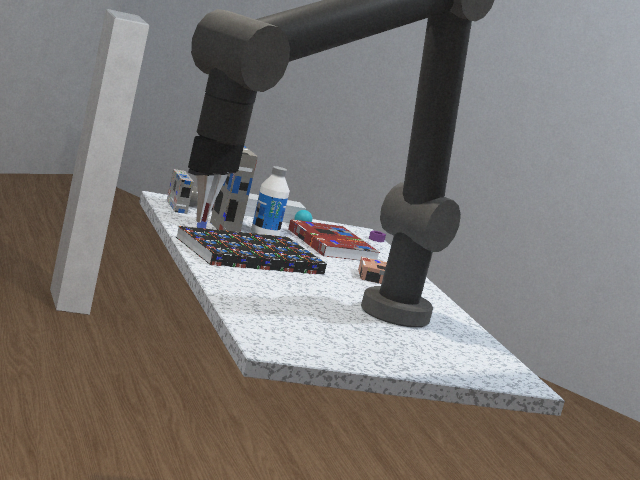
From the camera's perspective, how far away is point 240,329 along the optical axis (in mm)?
2246

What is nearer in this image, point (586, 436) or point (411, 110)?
point (586, 436)

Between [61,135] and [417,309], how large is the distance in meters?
4.623

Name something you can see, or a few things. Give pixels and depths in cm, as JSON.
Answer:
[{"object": "bottle", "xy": [271, 203], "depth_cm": 289.6}, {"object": "book", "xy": [332, 240], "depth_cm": 291.4}]

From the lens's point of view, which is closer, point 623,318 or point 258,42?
point 258,42

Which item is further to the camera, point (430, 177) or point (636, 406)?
point (636, 406)

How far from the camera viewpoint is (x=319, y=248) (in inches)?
113.28

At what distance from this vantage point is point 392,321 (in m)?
2.484

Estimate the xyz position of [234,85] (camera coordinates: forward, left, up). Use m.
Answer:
(2.010, 0.123, 0.223)

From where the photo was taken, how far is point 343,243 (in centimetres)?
291.1

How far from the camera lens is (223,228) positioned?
9.296 ft

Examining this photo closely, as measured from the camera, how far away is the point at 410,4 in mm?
2232

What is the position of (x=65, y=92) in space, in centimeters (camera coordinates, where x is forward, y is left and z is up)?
(676.8, 123.5, 71.6)

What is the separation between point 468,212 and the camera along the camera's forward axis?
5.635 m

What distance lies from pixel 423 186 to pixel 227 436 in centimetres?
184.1

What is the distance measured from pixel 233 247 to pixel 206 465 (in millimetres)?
1357

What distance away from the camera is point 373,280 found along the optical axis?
274.6cm

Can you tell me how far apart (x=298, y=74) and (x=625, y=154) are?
1.626 metres
